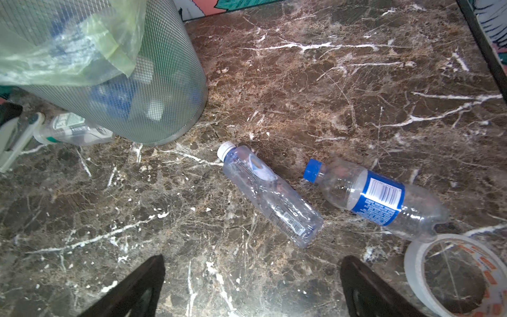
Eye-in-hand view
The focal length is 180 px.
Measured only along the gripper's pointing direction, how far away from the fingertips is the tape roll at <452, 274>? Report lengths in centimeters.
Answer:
About 7.6 centimetres.
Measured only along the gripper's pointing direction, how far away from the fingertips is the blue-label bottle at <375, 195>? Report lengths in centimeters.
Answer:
About 11.0 centimetres.
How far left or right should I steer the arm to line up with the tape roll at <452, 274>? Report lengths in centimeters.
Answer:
Right 25.4 centimetres.
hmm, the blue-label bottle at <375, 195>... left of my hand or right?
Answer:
Right.
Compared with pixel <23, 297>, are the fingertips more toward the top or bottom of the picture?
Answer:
Top.
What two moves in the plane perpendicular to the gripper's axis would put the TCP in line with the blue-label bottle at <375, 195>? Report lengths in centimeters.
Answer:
Right 15.0 centimetres; down 3.8 centimetres.
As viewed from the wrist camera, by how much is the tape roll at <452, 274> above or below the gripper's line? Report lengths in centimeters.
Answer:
Down 12.6 centimetres.
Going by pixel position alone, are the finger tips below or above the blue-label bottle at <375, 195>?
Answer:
Below.
